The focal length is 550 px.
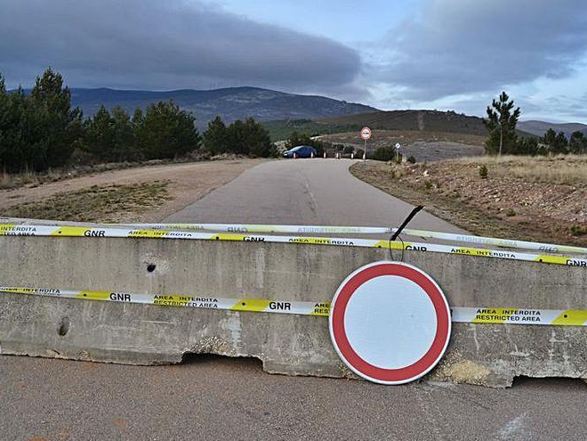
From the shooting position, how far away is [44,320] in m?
4.68

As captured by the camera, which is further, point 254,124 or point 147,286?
point 254,124

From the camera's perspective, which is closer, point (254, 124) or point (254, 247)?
point (254, 247)

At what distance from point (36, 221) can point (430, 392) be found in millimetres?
3732

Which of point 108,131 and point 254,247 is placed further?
point 108,131

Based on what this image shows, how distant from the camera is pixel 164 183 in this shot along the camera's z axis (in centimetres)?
2209

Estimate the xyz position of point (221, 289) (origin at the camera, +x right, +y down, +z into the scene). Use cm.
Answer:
(-60, 57, 462)

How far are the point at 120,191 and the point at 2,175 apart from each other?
1286 centimetres

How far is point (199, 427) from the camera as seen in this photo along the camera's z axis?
3.51 m

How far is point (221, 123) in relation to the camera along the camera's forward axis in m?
63.2

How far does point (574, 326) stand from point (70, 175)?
2820 cm

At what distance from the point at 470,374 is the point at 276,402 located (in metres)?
1.58

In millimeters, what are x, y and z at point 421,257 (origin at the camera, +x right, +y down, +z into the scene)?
(1046, 299, 4523)

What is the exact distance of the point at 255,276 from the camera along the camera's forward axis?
4.59m

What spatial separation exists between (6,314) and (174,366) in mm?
1524

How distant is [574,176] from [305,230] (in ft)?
60.7

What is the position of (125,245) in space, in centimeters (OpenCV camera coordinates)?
(-141, 21, 469)

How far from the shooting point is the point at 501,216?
1672 centimetres

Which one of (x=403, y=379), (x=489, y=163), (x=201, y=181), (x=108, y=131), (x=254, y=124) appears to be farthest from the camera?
(x=254, y=124)

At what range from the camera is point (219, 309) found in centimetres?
459

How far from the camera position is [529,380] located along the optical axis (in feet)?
14.6

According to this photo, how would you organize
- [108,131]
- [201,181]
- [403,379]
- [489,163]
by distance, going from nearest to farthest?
[403,379], [201,181], [489,163], [108,131]

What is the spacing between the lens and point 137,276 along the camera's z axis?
15.3 ft
